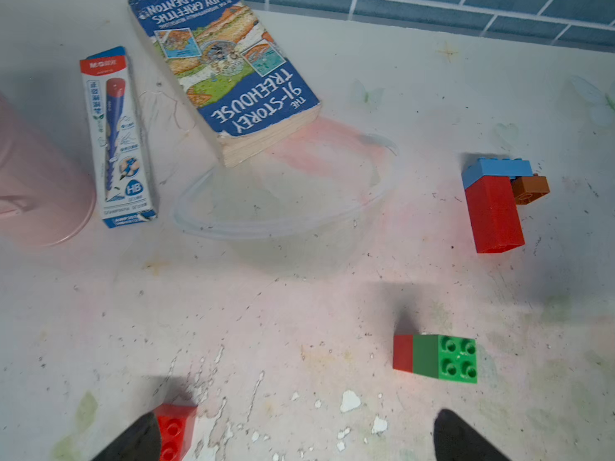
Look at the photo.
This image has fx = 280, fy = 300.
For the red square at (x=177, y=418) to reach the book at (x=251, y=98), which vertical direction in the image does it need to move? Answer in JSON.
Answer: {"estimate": "up"}
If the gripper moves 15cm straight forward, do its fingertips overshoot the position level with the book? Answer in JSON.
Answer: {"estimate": false}
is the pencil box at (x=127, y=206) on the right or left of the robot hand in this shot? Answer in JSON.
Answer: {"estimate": "left"}
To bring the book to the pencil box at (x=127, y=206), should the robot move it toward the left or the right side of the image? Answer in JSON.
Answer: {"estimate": "left"}
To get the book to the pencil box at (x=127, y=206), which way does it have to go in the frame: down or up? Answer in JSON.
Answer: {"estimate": "down"}
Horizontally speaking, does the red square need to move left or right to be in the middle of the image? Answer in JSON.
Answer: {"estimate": "right"}
